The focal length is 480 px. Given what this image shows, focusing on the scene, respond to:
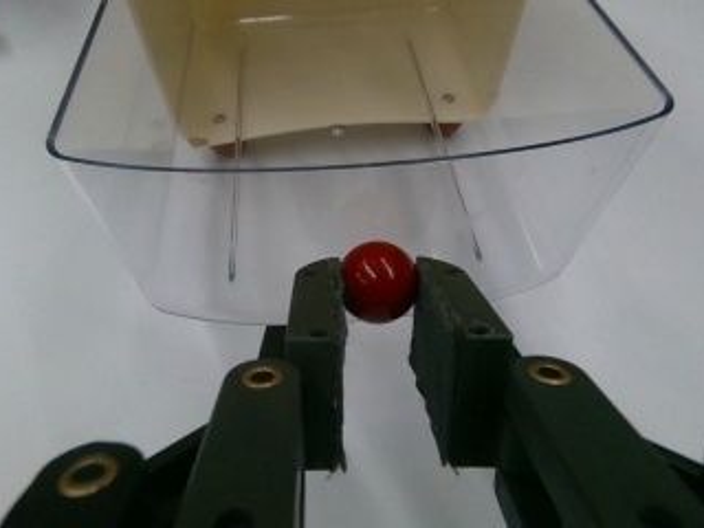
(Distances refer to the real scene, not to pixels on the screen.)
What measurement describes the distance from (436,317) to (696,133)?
0.669 feet

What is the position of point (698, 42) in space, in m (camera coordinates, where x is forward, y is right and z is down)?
(0.257, 0.183, -0.117)

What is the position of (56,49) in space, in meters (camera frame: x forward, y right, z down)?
(0.248, -0.158, -0.115)

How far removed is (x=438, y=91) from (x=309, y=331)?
0.167 metres

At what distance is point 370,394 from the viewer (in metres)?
0.148

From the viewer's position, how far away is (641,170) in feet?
0.667

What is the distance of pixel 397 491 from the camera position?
0.437 feet

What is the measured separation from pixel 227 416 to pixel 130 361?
108 mm

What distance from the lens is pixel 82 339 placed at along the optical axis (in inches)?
6.14

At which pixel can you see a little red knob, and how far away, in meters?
(379, 282), 0.097 meters

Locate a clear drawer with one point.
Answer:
(575,174)

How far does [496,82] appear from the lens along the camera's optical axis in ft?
0.666

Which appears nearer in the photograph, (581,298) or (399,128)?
(581,298)

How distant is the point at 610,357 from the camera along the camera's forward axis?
0.513ft

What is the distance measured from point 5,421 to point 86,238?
0.227 feet

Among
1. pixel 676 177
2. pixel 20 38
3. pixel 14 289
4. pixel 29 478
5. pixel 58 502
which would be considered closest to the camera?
pixel 58 502

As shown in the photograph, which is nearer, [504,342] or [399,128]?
[504,342]

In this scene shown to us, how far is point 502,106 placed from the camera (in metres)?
0.204

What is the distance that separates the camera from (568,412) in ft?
0.202
